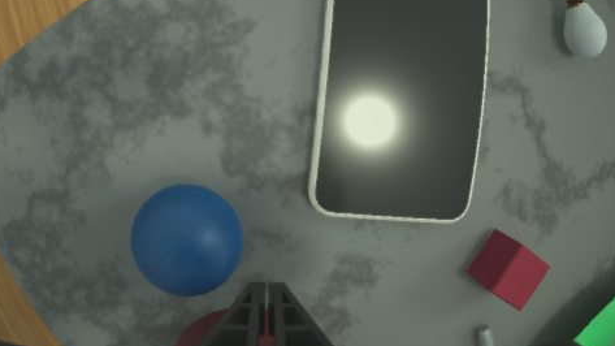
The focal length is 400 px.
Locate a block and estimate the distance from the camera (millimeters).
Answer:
(509, 269), 159 millimeters

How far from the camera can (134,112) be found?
153 millimetres

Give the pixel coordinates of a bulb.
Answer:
(581, 24)

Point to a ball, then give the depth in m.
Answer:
[186, 239], 0.124 m

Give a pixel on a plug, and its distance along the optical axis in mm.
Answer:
[485,341], 185 mm

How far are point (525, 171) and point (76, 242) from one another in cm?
21.8

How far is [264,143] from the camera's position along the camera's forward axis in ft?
0.533

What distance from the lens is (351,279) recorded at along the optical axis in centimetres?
17.8

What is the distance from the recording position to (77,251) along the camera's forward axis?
0.160 m

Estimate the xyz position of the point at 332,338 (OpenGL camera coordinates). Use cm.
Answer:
(1.3, -8.0, -18.2)

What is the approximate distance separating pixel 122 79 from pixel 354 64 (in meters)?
0.095

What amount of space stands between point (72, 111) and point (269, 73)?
0.088 m

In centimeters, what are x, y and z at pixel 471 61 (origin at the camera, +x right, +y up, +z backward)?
(7.2, 4.7, -15.9)

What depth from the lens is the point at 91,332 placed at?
168 mm

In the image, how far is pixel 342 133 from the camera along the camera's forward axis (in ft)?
0.515

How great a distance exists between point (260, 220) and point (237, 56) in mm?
69

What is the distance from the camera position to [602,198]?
0.190 metres

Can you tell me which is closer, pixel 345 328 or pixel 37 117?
pixel 37 117

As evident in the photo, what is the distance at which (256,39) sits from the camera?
0.155 metres

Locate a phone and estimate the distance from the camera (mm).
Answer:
(402, 74), 156 mm
